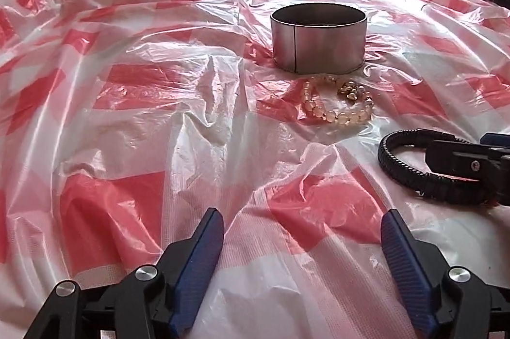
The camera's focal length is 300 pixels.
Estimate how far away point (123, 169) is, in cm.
13.3
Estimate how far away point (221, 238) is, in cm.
11.4
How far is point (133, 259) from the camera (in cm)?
9.6
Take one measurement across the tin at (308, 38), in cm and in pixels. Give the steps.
True span ≈ 8.9 cm
Endpoints: (271, 38), (365, 38)
Span in pixels = 365 - 271 = 94 px
